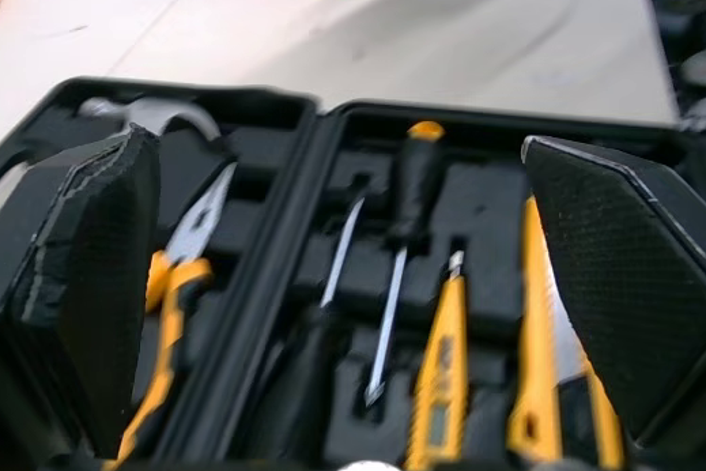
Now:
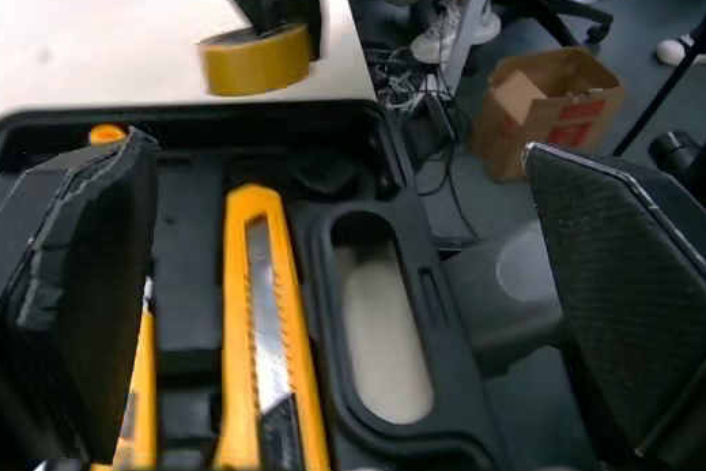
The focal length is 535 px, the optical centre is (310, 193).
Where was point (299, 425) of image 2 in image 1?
[592, 400]
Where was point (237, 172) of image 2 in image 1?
hidden
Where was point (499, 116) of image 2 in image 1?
out of view
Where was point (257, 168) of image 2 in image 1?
hidden
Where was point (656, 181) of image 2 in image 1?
on the gripper
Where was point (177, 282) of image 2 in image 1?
[485, 260]
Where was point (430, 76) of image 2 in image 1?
out of view
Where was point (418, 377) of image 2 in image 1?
out of view
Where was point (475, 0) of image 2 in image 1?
out of view
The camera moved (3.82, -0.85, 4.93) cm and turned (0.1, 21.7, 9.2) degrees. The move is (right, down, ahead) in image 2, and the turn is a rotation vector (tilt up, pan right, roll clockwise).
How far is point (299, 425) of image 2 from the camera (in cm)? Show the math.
In image 1: (592, 400)
Lens distortion: small
Corrected for the turn = (592, 400) rotated by (-0.1, -21.7, -9.2) degrees = (393, 349)
Disparity in x = 393 - 299 = 94 px
Pixels from centre = 393 - 310 = 83 px
Depth = (focal length * move right - pixels from centre * move ahead) / disparity = (535 * 3.82 - 83 * 4.93) / 94 = (2043.7 - 409.19) / 94 = 1634.51 / 94 = 17.4 cm
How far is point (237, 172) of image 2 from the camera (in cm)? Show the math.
In image 1: hidden, so can't triangulate
Estimated depth: about 25.3 cm
